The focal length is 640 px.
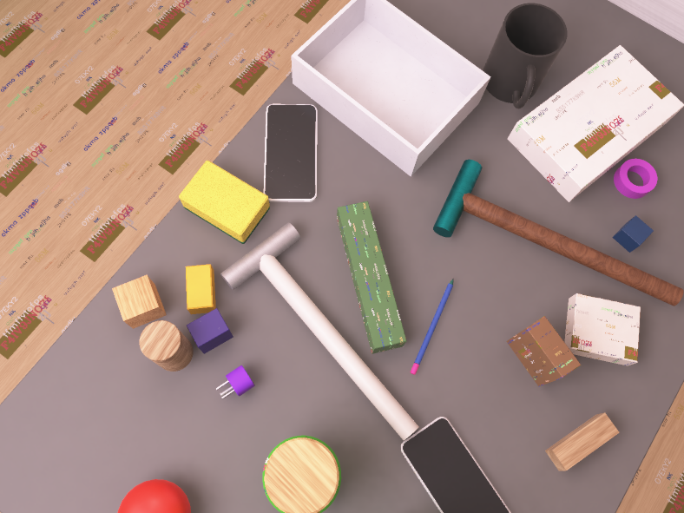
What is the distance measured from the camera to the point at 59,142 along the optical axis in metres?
1.91

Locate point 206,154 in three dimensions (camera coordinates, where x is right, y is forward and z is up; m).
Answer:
(-0.404, 1.917, 0.305)

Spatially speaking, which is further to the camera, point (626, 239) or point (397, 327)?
point (626, 239)

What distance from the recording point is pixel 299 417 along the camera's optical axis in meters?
0.78

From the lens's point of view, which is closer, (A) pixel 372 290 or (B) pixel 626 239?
(A) pixel 372 290

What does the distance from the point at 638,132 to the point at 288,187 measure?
48.2 centimetres

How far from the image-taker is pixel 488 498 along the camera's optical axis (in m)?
0.76

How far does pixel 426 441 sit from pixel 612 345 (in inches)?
10.28

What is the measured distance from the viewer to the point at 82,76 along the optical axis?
1981 millimetres

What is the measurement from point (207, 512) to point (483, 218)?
50.3cm

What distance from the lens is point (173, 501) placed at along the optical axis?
691 mm

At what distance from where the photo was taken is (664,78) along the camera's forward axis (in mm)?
963

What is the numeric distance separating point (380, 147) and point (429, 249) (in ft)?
0.52

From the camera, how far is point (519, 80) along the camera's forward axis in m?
0.88

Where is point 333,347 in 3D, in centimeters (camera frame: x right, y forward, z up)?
(-1.0, 78.8, -11.2)

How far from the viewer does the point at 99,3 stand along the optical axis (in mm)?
2069

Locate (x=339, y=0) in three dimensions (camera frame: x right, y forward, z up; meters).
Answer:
(-0.007, 2.115, 0.842)

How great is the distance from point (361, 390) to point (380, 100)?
0.41 m

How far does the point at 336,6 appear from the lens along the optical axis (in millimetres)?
2106

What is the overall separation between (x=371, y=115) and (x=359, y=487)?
1.531 ft
